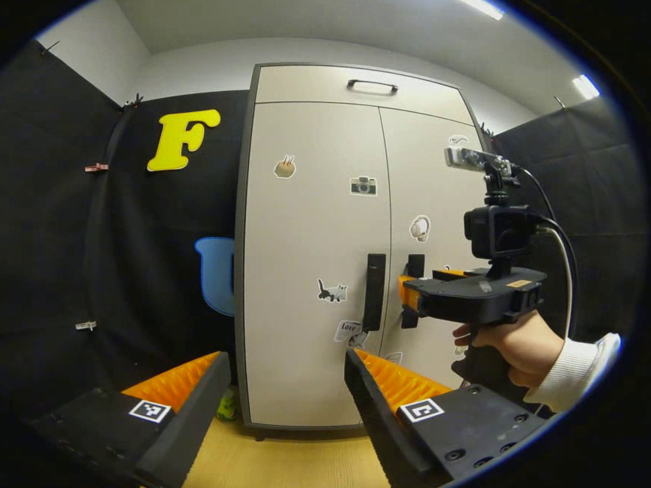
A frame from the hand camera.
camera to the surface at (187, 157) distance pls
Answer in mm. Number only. 757
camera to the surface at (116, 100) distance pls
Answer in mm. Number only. 655
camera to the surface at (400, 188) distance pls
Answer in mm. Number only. 434
